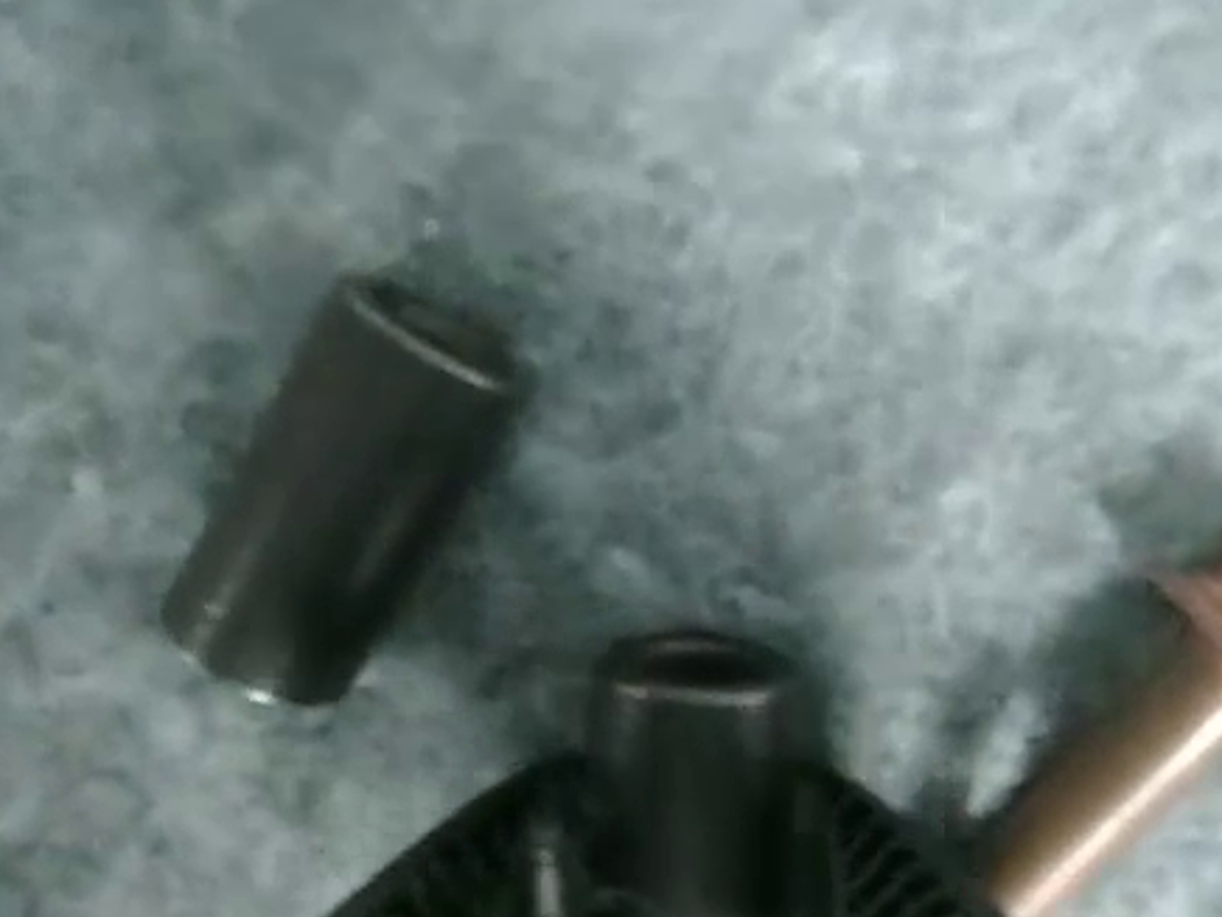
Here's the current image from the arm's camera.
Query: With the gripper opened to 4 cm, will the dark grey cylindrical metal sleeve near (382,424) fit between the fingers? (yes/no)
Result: Yes
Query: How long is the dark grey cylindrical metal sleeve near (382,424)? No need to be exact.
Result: About 4 cm
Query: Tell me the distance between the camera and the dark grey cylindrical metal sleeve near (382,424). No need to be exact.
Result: About 10 cm
